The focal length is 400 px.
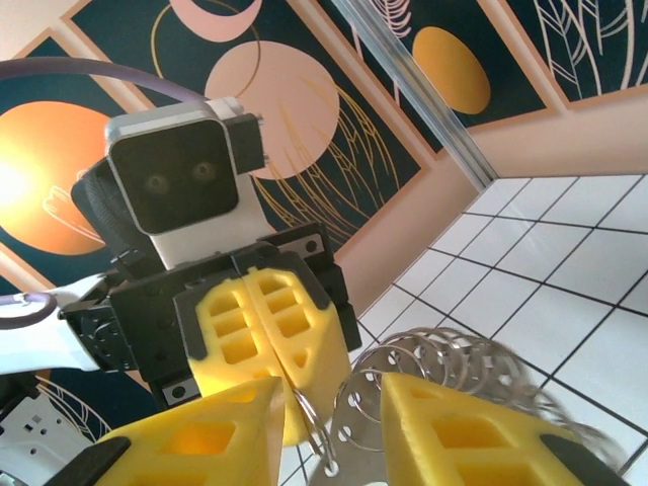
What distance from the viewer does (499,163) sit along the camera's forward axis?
800 millimetres

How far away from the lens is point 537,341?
1.452ft

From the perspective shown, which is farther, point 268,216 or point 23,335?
point 268,216

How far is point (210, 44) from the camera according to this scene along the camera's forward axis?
0.71m

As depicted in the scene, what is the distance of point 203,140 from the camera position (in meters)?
0.15

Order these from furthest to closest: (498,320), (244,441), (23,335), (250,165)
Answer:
(498,320), (23,335), (250,165), (244,441)

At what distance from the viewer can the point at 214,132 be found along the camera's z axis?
0.15m

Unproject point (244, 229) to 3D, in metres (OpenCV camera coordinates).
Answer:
(-0.036, -0.008, 0.181)

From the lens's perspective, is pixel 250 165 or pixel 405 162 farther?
pixel 405 162

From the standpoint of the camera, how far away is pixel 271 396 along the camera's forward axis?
7.9 cm

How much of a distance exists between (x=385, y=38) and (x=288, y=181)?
0.33 metres

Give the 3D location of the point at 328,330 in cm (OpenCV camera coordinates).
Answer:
(0.2, 2.7, 13.0)

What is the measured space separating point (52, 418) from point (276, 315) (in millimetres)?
419

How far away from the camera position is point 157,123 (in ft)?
0.48

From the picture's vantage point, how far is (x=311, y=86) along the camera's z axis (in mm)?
760

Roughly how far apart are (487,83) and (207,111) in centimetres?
63.1

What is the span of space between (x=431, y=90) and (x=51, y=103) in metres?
0.68
